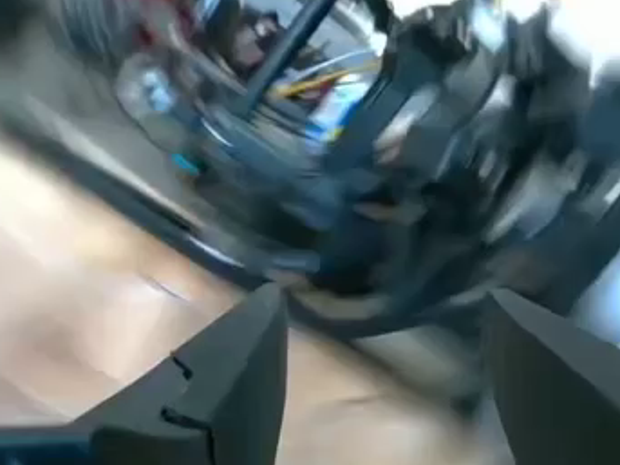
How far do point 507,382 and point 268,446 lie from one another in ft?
0.128

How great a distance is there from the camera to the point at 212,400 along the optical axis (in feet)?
0.212

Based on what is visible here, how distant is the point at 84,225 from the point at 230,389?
601 mm

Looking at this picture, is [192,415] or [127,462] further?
[192,415]

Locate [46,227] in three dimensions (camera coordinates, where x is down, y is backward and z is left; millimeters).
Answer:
(-6, -568, 250)

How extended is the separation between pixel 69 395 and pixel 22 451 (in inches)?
15.55

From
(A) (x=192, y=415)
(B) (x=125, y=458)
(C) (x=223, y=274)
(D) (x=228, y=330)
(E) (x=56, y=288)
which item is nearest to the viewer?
(B) (x=125, y=458)

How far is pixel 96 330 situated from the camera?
1.560 feet

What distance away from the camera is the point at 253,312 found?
0.302 feet

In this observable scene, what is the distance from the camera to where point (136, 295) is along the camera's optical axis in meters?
0.563

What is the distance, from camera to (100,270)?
0.561 meters

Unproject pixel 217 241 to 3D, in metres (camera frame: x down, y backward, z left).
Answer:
(0.011, -0.789, 0.122)

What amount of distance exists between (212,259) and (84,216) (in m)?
0.168

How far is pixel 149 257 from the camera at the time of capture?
0.653 meters

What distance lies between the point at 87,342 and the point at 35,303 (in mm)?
51

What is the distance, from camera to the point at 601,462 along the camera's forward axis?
2.72 inches

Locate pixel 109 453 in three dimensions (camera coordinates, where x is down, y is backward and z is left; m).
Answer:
(0.013, -0.037, 0.012)

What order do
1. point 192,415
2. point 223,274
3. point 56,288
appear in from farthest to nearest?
point 223,274
point 56,288
point 192,415

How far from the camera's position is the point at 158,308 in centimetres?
56.6

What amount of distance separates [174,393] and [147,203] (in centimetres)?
73.3

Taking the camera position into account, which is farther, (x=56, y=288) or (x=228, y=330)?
(x=56, y=288)

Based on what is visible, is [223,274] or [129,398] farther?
[223,274]

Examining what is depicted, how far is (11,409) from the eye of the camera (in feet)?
1.162
